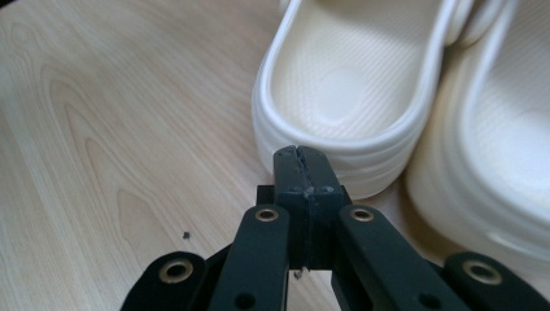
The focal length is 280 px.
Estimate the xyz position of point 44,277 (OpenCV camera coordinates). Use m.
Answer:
(-0.139, 0.074, 0.169)

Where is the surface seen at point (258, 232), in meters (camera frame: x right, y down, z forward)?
(-0.004, 0.018, 0.065)

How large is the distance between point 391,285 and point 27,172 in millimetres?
258

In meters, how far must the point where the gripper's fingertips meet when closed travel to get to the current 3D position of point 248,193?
0.07

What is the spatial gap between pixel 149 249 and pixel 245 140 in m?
0.09

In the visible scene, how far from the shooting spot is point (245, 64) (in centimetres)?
23.0

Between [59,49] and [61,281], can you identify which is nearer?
[61,281]

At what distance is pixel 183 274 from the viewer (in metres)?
0.06

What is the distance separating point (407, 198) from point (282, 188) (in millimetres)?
113

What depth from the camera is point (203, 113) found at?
21.2cm

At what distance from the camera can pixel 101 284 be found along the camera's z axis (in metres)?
0.16

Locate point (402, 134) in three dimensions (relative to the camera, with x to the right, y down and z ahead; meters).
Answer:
(0.050, -0.008, 0.109)

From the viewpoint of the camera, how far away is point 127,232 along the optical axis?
0.17 m

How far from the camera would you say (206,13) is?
0.882 ft

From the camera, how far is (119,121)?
22.0 centimetres

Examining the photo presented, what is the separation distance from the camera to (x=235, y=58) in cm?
23.4

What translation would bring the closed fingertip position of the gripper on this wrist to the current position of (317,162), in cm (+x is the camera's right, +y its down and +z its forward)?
(0.5, -0.4, -2.1)

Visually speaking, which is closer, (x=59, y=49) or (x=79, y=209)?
(x=79, y=209)

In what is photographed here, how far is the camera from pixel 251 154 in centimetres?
19.0

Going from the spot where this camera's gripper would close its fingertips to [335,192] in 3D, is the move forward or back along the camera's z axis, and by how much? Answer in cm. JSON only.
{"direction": "back", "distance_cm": 3.6}

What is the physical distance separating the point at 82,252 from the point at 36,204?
5.7cm

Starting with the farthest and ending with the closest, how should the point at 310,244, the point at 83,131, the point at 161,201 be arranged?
the point at 83,131, the point at 161,201, the point at 310,244

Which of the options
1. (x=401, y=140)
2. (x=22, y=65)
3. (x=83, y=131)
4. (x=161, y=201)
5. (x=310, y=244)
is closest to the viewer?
(x=310, y=244)

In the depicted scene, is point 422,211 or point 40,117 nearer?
point 422,211

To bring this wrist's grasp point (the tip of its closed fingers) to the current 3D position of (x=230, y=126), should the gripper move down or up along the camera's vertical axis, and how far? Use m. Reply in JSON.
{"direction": "up", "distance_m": 0.027}

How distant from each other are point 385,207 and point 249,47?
6.60 inches
